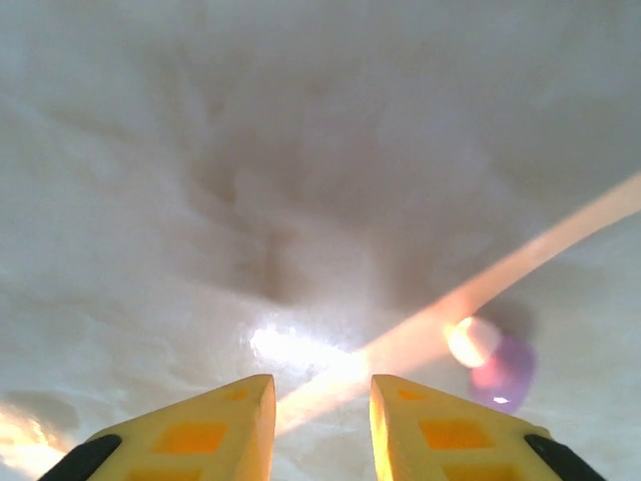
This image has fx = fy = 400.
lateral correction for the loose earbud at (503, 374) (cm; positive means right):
+5
